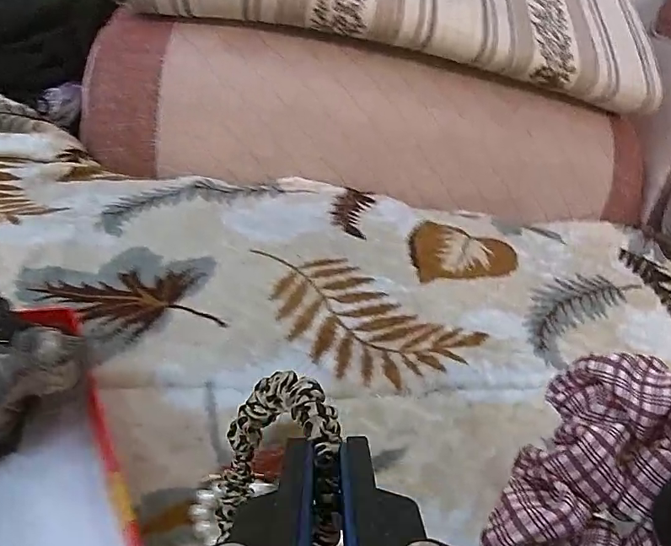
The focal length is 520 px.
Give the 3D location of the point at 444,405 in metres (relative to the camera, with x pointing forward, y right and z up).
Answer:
(0.318, 0.070, -0.083)

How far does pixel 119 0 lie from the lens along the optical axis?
1.633 ft

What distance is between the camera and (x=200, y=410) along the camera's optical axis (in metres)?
0.269

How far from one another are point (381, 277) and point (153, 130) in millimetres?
324

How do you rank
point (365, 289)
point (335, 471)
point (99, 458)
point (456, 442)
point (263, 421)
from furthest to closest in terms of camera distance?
1. point (365, 289)
2. point (456, 442)
3. point (99, 458)
4. point (263, 421)
5. point (335, 471)

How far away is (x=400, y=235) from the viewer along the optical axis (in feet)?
1.692

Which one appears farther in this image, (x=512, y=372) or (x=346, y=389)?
(x=512, y=372)

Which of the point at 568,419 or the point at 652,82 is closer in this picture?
the point at 568,419

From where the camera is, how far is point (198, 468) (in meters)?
0.237

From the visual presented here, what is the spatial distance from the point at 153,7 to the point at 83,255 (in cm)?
31.7

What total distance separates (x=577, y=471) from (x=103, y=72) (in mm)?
628

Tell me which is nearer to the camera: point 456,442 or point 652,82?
point 456,442

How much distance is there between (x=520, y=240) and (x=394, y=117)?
0.683ft

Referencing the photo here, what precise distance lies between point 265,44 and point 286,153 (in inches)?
5.25

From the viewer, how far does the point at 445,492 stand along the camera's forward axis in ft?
0.849

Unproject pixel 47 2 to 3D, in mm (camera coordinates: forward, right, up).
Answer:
(588, -407, 398)

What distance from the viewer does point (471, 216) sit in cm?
64.1

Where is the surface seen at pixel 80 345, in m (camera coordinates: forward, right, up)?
(0.224, -0.121, -0.033)

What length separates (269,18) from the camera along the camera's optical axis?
527 mm

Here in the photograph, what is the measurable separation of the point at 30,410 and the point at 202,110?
42.0 centimetres

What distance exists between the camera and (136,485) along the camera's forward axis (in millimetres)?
219

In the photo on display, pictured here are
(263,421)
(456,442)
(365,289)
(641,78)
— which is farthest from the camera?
(641,78)

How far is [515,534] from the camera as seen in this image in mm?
117
